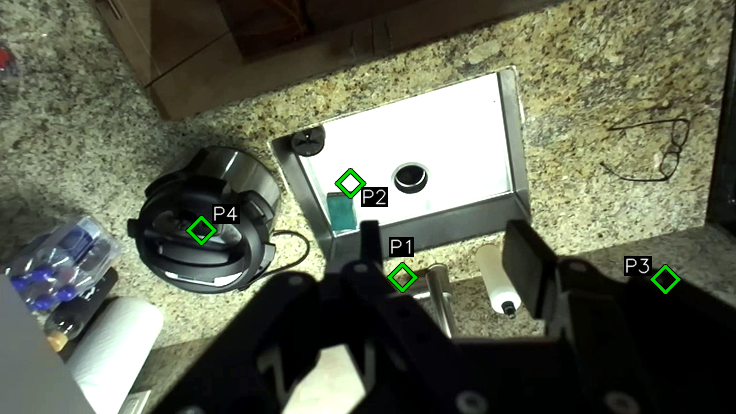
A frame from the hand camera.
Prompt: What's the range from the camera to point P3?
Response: Around 4.6 inches.

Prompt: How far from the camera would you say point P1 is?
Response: Around 42.9 inches.

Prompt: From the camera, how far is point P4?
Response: Around 27.9 inches.

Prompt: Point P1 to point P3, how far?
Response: Around 38.9 inches.

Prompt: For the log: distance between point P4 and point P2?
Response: Around 19.5 inches.

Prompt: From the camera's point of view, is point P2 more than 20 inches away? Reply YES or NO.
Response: YES.

